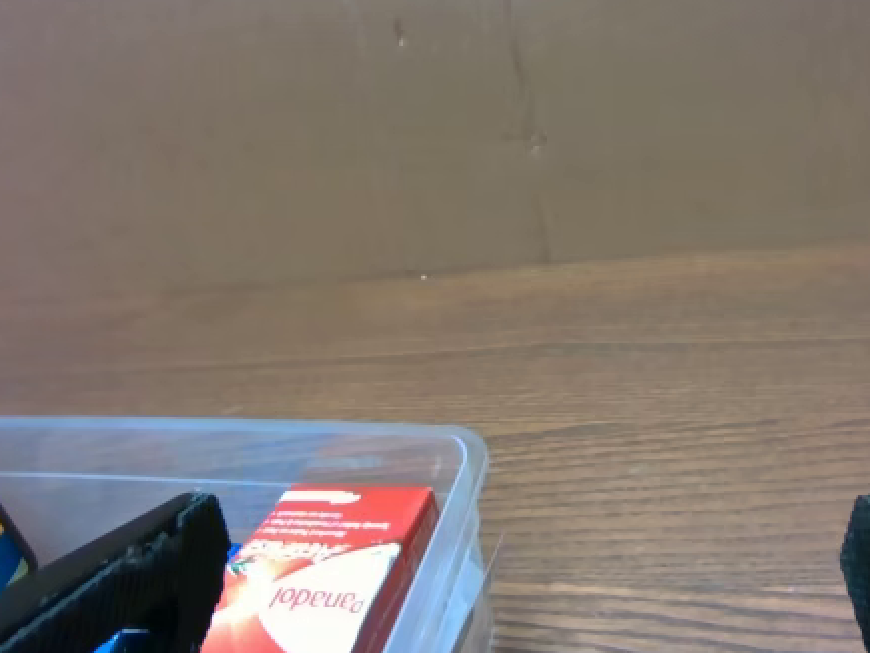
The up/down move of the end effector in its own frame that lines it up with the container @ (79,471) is 149 millimetres down.
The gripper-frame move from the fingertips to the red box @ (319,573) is 75 millimetres to the left, 120 millimetres down and 99 millimetres forward.
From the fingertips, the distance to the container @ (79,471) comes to 331 millimetres.
